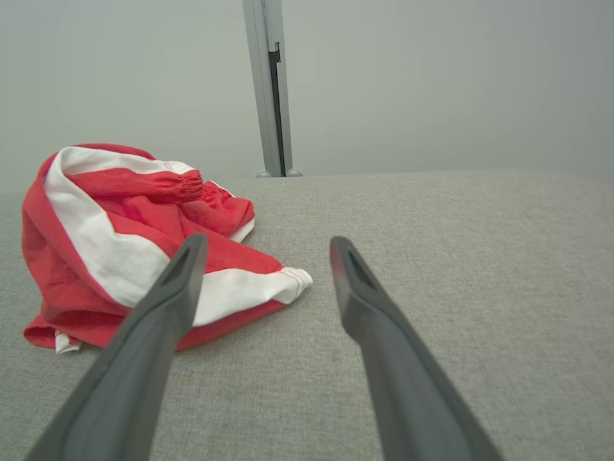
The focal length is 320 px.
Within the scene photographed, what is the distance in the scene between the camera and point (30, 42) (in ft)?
1.82

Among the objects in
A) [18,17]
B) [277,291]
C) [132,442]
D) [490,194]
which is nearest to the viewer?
[132,442]

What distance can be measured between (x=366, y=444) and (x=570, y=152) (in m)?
0.73

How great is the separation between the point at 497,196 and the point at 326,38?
1.330 feet

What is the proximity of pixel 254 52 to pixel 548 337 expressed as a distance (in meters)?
0.59

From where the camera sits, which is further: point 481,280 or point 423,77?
point 423,77

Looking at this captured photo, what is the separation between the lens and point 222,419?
0.16 meters

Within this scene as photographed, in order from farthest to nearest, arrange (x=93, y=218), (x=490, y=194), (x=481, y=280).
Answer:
1. (x=490, y=194)
2. (x=481, y=280)
3. (x=93, y=218)

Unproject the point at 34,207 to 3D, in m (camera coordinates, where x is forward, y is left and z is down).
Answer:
(0.140, 0.137, -0.011)

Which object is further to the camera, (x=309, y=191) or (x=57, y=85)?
(x=57, y=85)

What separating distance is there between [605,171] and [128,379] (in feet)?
2.87

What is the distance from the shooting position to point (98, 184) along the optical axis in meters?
0.16

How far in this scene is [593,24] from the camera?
51.6 cm

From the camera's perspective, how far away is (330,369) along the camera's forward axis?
18.0cm

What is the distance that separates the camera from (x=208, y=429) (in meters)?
0.15

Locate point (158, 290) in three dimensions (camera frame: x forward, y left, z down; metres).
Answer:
(0.077, 0.039, 0.016)

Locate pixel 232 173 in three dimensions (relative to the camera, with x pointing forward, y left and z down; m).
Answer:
(0.703, 0.173, -0.132)

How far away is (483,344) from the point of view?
19.3 cm

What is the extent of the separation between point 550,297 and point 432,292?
0.07 meters

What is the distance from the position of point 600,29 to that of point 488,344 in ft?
2.07

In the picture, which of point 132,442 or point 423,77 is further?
point 423,77

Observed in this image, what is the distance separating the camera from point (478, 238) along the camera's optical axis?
0.27 m

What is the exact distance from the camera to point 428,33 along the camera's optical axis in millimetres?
541
